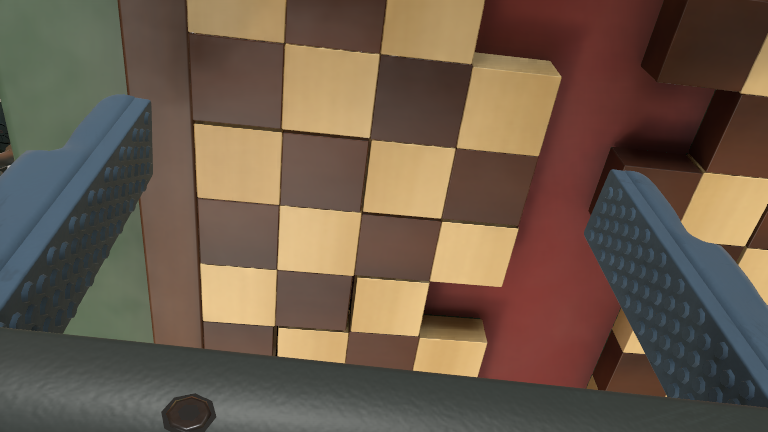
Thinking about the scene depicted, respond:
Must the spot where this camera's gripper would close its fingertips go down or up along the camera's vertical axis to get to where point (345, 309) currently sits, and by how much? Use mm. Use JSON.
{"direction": "down", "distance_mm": 41}

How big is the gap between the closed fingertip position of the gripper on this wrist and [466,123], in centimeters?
3.1

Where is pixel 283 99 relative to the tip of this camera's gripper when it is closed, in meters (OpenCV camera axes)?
(-0.026, -0.020, 0.012)

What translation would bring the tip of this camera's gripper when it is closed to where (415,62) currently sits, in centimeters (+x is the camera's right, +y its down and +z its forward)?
(0.8, -2.8, 0.7)

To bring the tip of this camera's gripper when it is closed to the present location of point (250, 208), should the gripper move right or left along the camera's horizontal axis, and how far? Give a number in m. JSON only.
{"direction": "left", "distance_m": 0.039}

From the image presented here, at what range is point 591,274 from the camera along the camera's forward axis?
0.22 meters

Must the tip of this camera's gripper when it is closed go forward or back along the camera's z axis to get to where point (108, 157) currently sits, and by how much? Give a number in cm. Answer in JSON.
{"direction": "back", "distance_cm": 3.5}

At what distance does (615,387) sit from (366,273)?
0.345 feet

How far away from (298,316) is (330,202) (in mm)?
46

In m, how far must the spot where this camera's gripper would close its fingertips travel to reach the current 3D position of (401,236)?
0.04

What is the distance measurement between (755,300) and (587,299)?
0.11 meters

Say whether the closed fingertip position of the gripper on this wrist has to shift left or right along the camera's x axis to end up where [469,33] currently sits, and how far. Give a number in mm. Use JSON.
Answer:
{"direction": "right", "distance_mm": 21}

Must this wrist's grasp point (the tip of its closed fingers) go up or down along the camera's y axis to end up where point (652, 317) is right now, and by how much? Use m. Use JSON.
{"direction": "down", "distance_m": 0.031}

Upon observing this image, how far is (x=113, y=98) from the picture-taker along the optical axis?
0.445ft

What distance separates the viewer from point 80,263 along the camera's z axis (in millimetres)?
107

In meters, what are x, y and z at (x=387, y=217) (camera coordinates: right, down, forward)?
(0.001, 0.000, 0.185)

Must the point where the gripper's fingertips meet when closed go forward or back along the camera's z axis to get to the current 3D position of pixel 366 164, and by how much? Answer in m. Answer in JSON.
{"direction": "forward", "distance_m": 0.023}

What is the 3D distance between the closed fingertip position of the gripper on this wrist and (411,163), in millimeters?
25

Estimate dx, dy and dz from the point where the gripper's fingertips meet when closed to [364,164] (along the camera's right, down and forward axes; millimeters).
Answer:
(-5, -4, 23)

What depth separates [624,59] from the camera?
0.17m
